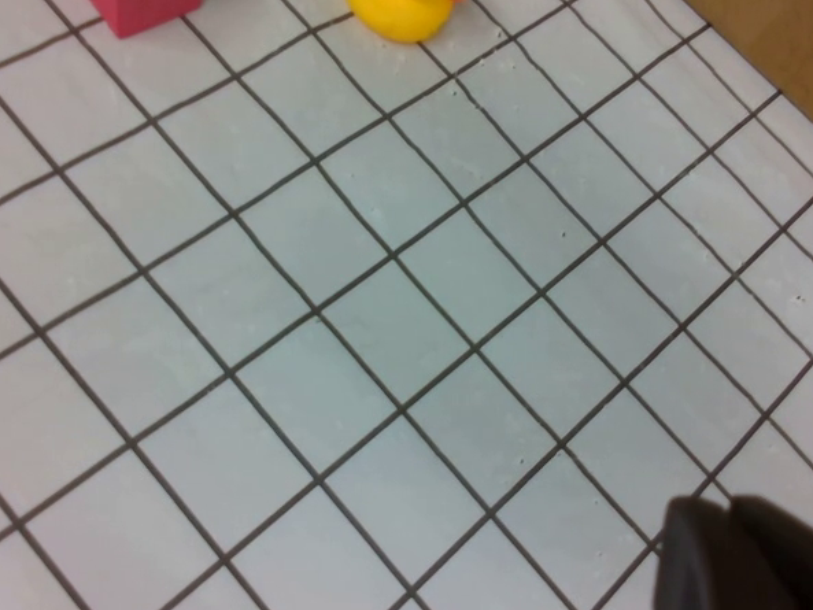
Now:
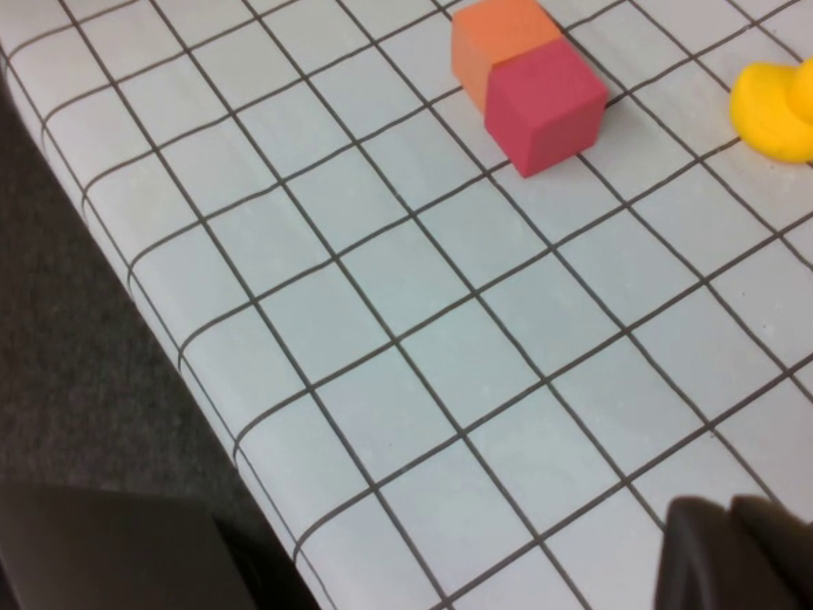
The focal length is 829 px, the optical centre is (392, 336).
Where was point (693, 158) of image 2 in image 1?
[305, 29]
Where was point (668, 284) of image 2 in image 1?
[278, 164]
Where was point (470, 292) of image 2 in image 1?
[53, 169]
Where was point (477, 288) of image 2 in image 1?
[61, 165]
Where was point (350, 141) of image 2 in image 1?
out of view
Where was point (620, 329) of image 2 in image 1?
[227, 212]
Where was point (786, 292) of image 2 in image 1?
[393, 175]
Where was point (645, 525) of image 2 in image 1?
[249, 417]
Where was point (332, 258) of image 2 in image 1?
out of view
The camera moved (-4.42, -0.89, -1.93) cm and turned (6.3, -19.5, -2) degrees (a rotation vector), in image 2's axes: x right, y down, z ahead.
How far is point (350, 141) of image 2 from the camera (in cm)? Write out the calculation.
Same point in image 1: out of view, so can't triangulate
Depth by eye ≈ 38.3 cm
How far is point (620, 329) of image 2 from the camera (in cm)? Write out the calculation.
Same point in image 1: (227, 212)
Lens distortion: small
Without the rotation = (227, 212) rotated by (-6.3, 19.5, 2) degrees = (515, 305)
Shift in x = 515 − 620 = -105 px
Pixels from centre = 515 − 392 = 123 px
Depth = (focal length × move right − pixels from centre × move ahead) ÷ shift = (829 × (-4.42) − 123 × (-1.93)) ÷ (-105) = (-3664.18 − (-237.39)) ÷ (-105) = -3426.79 ÷ (-105) = 32.6 cm
